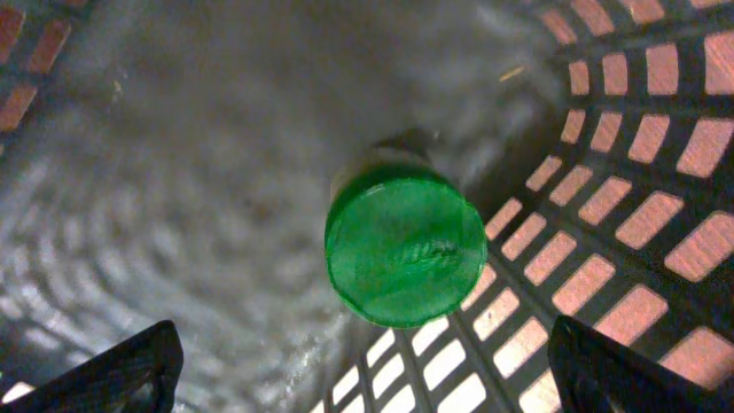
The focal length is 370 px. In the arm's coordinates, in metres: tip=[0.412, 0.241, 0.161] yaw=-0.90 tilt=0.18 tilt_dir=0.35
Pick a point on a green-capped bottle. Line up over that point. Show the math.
Green-capped bottle: at (404, 243)
Going straight down, the gripper lands at: (358, 256)
Error right in the picture ≈ 0.018 m
Error up in the picture ≈ 0.005 m
Picture right, in the arm's axes = (cos(yaw), sin(yaw)) = (cos(-0.90), sin(-0.90)) = (0.622, -0.783)
Picture up, in the arm's axes = (-sin(yaw), cos(yaw)) = (0.783, 0.622)
Move = error right × picture right + error up × picture up = 0.018 × (0.622, -0.783) + 0.005 × (0.783, 0.622) = (0.015, -0.011) m
Goal = tip + move = (0.412, 0.241) + (0.015, -0.011) = (0.427, 0.230) m
Length of the move = √(0.015² + (-0.011)²) = 0.019 m
Lined up already (within 0.02 m)? 0.019 < 0.02, so yes
